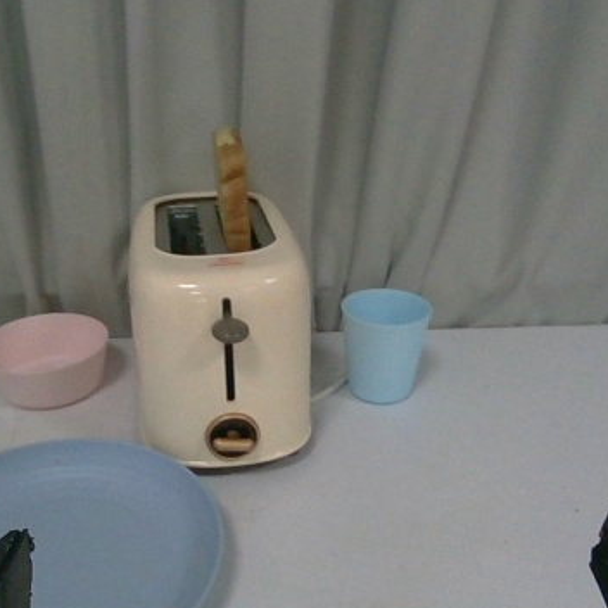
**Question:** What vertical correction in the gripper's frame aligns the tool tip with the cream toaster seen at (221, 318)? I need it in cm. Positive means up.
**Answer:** -12.6

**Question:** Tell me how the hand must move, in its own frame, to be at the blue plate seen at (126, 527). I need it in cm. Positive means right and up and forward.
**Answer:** (-8.0, -25.9, 28.7)

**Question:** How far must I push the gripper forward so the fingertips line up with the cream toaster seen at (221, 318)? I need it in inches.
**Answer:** 13.5

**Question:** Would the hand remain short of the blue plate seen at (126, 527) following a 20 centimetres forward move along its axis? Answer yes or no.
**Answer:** yes

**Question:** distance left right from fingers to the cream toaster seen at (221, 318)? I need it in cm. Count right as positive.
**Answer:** -1.4

